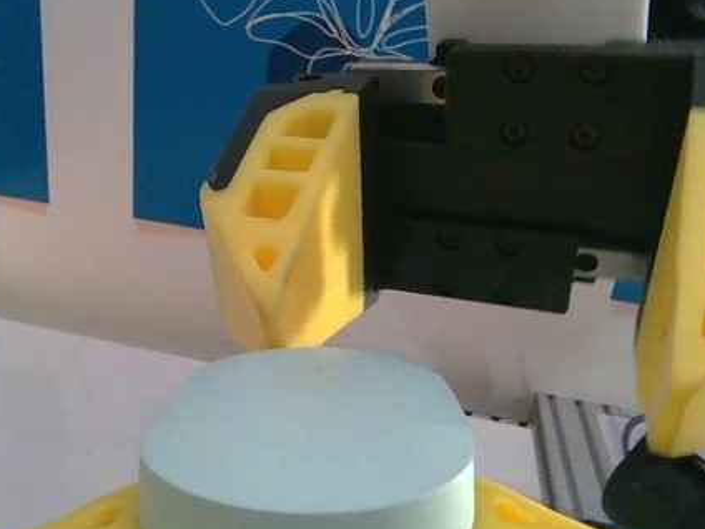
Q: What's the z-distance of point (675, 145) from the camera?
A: 14.8 centimeters.
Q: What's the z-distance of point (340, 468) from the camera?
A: 7.0 centimeters.
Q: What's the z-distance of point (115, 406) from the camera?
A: 61.8 centimeters.
